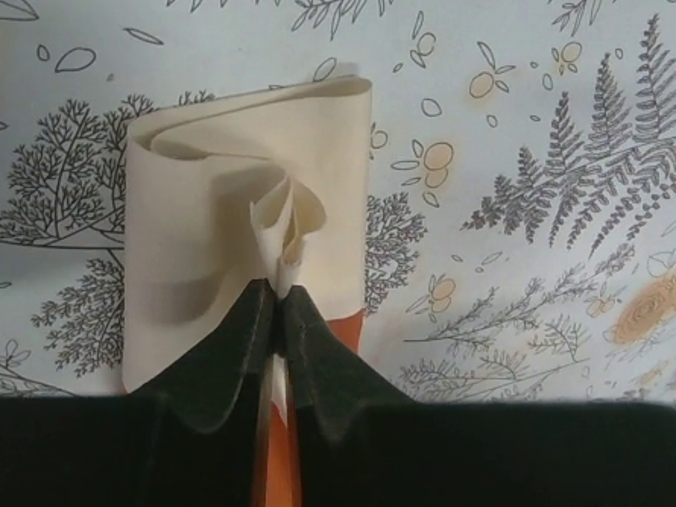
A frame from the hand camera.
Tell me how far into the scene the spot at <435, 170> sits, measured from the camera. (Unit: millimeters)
Approx. 187 mm
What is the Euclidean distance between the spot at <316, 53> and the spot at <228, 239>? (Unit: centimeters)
Approx. 5.1 cm
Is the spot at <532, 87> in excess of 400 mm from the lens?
No
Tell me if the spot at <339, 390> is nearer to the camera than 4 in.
Yes
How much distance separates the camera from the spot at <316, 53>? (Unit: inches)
Approx. 5.7 in
